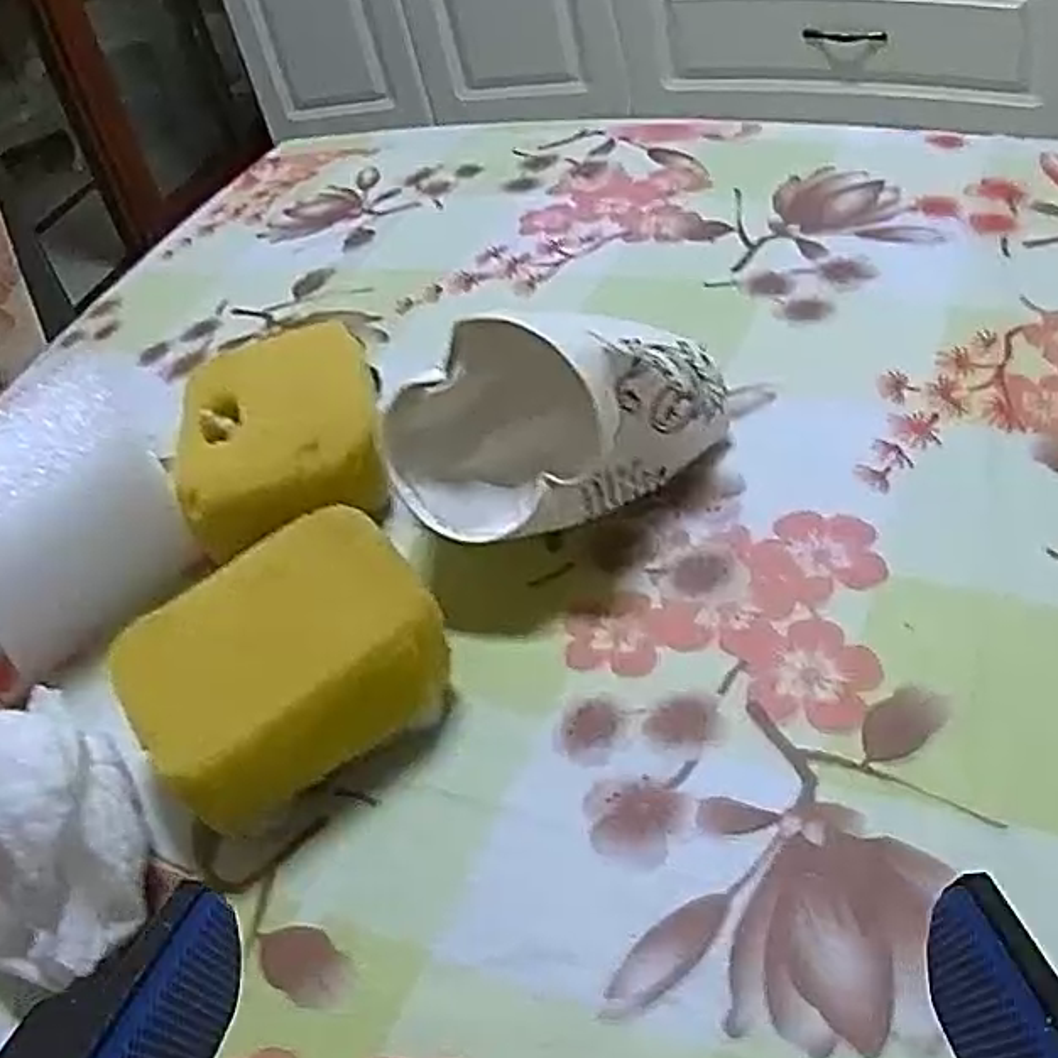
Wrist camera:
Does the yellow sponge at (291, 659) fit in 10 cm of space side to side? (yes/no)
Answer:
yes
